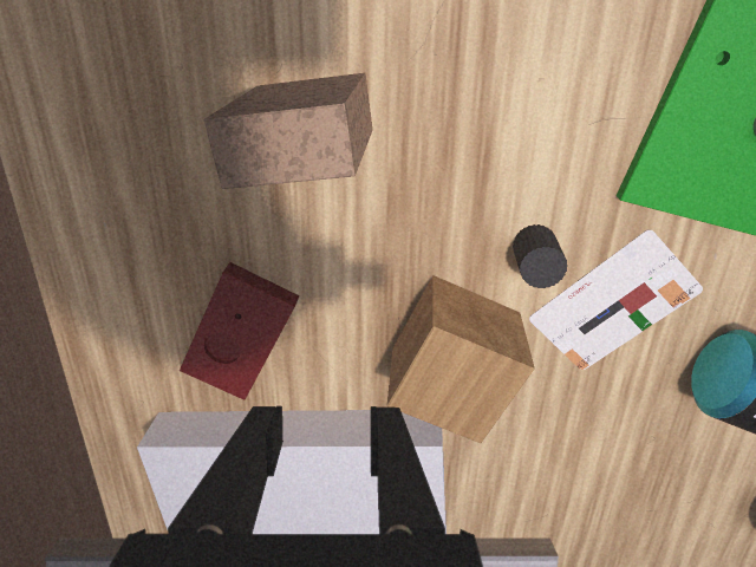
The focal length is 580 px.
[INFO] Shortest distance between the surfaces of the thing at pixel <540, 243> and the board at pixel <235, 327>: 5.2 in
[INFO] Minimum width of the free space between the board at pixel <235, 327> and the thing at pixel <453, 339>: 2.7 in
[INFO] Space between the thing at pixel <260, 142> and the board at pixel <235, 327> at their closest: 3.2 in
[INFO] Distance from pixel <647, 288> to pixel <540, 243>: 3.3 in
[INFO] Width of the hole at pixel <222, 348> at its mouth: 0.9 in
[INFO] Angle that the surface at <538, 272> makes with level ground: 0 degrees
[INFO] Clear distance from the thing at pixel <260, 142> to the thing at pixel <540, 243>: 3.9 in
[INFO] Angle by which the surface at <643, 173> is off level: 0 degrees
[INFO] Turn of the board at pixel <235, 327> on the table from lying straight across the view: 62 degrees
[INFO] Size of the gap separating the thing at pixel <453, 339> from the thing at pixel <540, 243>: 1.2 in
